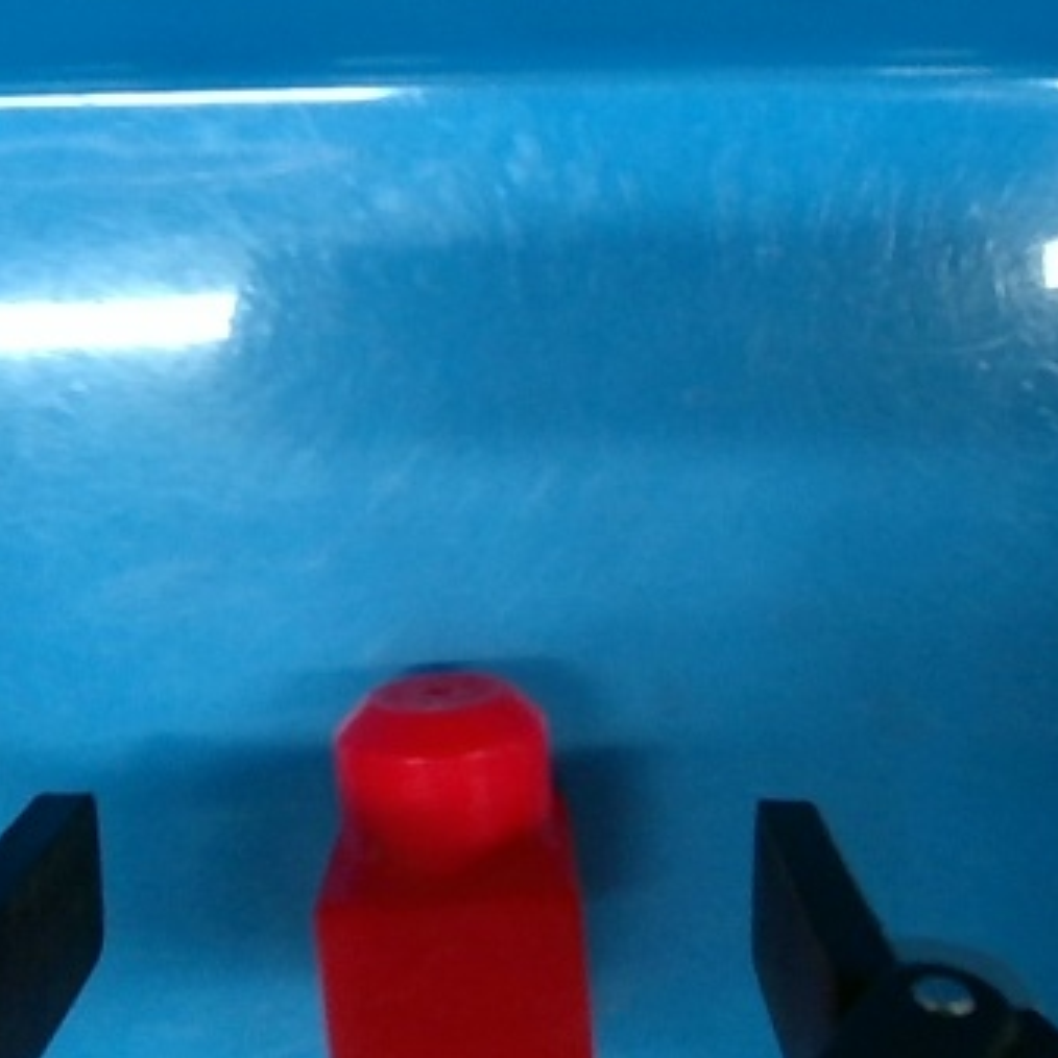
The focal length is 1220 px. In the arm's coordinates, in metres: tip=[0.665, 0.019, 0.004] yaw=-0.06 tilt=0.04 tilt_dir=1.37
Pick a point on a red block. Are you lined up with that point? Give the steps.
Red block: pixel (455, 909)
Where the gripper would land: (425, 882)
Gap right in the image ≈ 0.006 m
Gap up in the image ≈ 0.006 m (measured parallel to the ground, though from here the point appears below the landing spot)
Image right, in the arm's axes = (cos(yaw), sin(yaw)) = (cos(-0.06), sin(-0.06)) = (0.998, -0.060)
Image up, in the arm's axes = (-sin(yaw), cos(yaw)) = (0.060, 0.998)
Move = gap right × image right + gap up × image up = 0.006 × (0.998, -0.060) + 0.006 × (0.060, 0.998) = (0.006, 0.006) m
Target = tip + move = (0.665, 0.019) + (0.006, 0.006) = (0.671, 0.025) m
Distance to move = √(0.006² + 0.006²) = 0.008 m
Lined up (within 0.02 m)? 0.008 < 0.02, so yes
